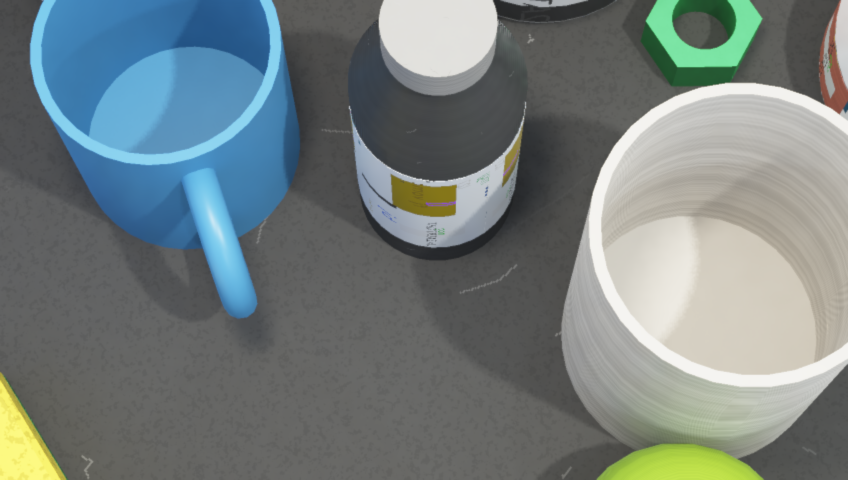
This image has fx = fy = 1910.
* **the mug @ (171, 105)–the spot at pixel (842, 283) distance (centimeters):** 22
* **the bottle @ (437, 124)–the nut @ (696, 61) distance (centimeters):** 13
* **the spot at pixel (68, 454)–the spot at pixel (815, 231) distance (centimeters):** 24
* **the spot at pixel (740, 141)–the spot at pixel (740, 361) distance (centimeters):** 8
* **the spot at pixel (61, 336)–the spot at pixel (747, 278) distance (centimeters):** 21
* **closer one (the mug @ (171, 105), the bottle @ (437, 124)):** bottle
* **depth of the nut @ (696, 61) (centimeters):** 60
